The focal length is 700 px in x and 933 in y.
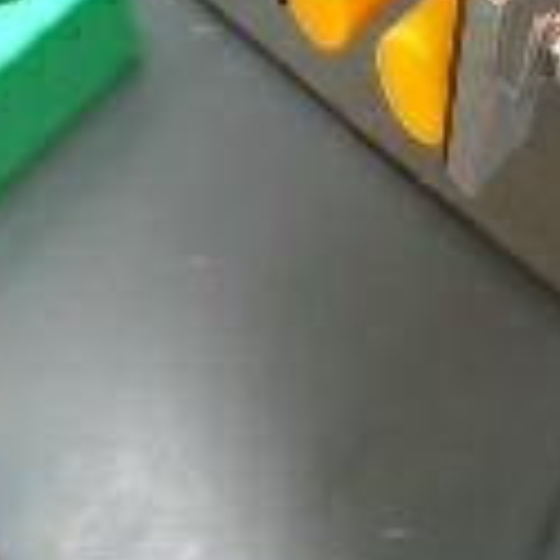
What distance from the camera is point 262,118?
352 mm

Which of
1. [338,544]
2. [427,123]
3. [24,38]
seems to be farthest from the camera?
[24,38]

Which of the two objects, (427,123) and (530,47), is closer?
(530,47)

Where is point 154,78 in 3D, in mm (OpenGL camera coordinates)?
(-64, 78, -362)

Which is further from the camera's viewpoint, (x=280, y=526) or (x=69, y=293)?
(x=69, y=293)

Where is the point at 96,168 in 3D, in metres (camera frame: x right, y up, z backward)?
(-0.087, 0.041, -0.342)

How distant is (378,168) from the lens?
0.340 m

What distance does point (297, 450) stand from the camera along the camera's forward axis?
0.292 metres

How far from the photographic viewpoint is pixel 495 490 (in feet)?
0.933

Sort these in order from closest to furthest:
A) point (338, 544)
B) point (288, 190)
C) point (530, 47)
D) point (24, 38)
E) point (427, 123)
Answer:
point (530, 47)
point (427, 123)
point (338, 544)
point (24, 38)
point (288, 190)

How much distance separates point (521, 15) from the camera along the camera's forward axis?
9.9 centimetres

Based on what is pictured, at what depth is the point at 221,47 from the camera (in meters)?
0.369

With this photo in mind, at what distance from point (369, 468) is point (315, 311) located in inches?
2.24

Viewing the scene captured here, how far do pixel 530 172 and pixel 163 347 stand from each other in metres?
0.171

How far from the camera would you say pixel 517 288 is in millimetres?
316

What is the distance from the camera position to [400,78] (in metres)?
0.130

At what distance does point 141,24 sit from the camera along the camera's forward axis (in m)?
0.375

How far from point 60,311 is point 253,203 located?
0.091 m

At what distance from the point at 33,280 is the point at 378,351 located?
15.3 centimetres

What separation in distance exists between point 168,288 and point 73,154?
0.074 metres

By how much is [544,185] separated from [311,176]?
110 millimetres

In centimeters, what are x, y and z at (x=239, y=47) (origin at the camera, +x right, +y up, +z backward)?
(-2.1, 9.3, -36.9)
